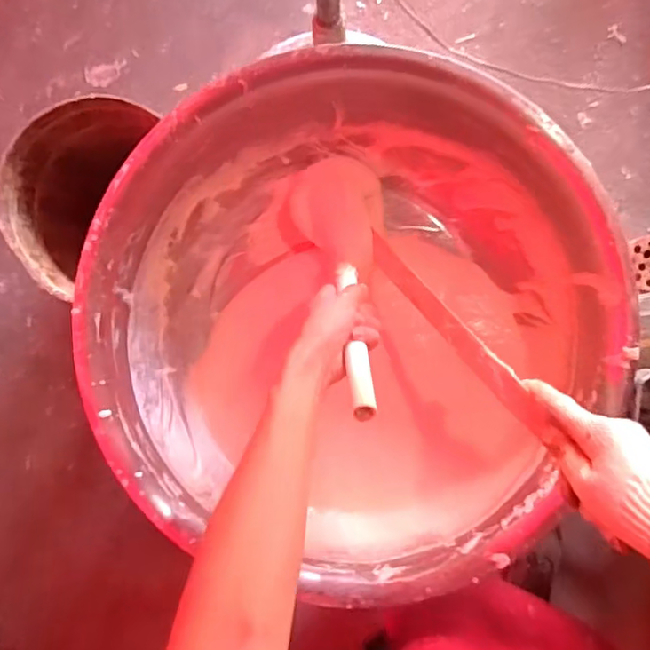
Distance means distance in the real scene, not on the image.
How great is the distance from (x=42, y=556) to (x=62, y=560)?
4.7cm

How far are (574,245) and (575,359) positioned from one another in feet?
0.388

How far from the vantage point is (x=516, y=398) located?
0.481 meters

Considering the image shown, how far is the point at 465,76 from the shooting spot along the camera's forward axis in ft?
1.717

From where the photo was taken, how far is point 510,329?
0.670m

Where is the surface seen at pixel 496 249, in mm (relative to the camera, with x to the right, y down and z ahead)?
(198, -88, 659)

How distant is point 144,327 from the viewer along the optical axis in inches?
24.75

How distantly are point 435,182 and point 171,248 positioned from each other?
31.0cm

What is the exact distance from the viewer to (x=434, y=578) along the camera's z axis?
55.0cm

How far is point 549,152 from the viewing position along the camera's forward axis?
521mm

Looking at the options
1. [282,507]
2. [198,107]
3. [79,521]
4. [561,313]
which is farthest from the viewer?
[79,521]

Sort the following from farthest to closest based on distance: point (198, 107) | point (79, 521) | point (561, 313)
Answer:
point (79, 521) > point (561, 313) > point (198, 107)

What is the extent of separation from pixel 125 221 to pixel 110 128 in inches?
18.87

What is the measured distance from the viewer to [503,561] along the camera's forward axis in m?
0.544

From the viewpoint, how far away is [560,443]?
436 millimetres

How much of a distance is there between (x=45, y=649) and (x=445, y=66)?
1.330m

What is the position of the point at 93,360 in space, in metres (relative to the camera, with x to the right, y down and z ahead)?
(-0.225, 0.034, 0.555)

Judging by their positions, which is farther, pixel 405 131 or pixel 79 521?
pixel 79 521

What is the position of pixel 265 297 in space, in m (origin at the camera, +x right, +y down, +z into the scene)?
(-0.069, -0.032, 0.660)

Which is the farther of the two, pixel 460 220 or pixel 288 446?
pixel 460 220

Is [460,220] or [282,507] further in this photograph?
[460,220]

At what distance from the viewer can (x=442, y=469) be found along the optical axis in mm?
644

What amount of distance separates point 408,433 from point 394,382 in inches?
2.40
